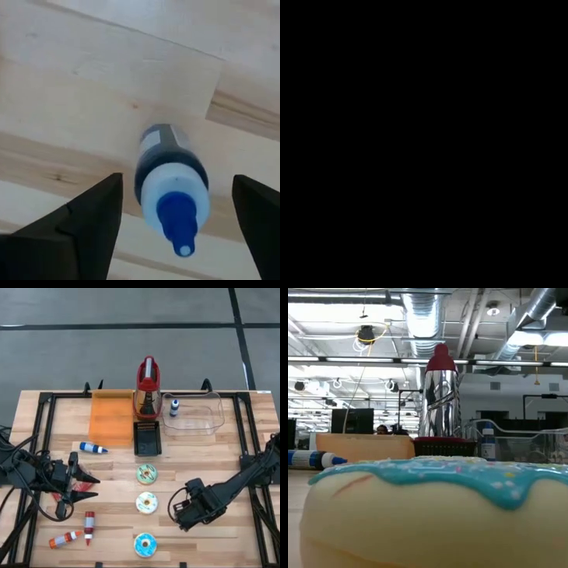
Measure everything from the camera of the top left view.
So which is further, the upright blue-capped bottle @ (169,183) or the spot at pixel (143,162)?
It would be the spot at pixel (143,162).

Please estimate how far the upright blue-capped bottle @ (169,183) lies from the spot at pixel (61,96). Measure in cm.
It's about 12.0cm.

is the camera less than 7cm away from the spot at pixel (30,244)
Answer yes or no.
Yes.

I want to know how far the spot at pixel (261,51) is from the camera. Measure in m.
Its depth is about 0.171m.

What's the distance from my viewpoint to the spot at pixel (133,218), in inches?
Roughly 8.1in from the viewpoint.

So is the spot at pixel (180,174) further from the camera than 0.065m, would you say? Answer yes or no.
Yes.

